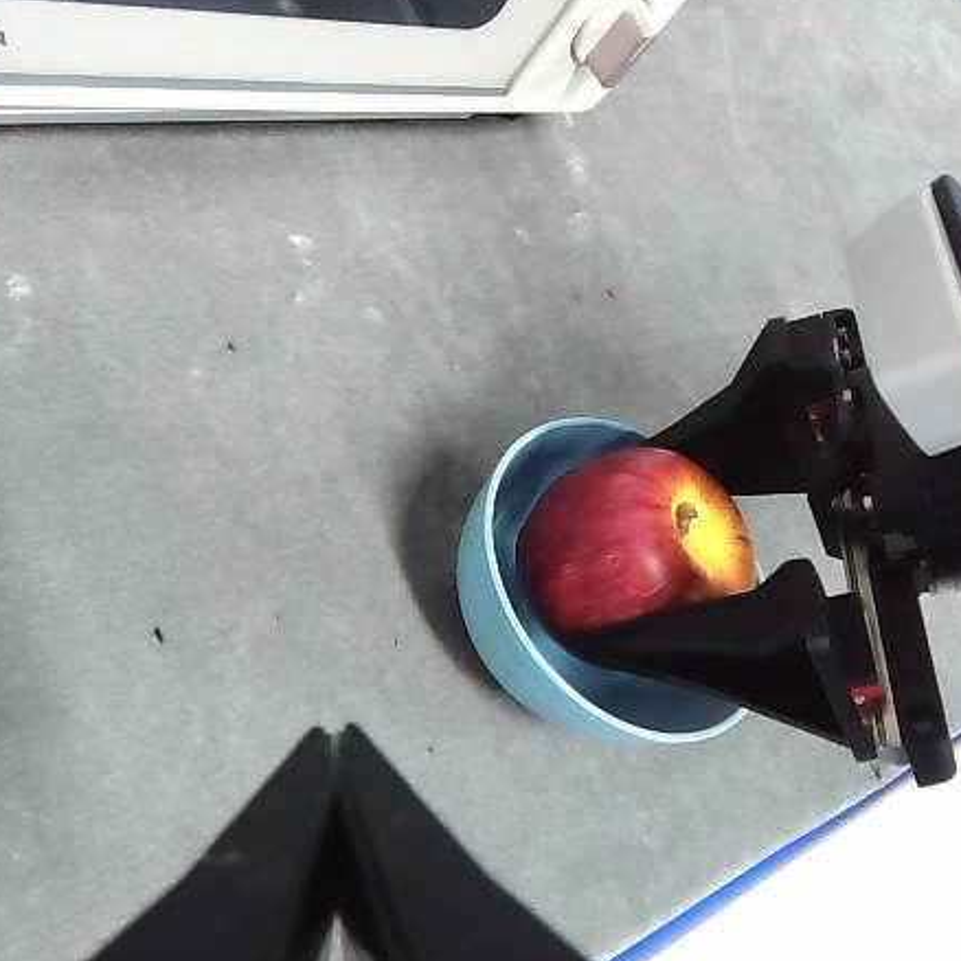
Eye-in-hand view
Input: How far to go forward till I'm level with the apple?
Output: 20.2 cm
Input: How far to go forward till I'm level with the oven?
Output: 30.5 cm
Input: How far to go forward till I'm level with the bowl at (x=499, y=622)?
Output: 19.7 cm
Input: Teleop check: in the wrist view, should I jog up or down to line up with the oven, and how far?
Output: 10.4 cm up
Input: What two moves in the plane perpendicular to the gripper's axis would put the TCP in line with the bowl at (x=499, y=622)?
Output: 5.4 cm right, 8.1 cm down
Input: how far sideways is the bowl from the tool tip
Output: 5.4 cm right
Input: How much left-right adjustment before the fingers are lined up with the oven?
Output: 4.8 cm left
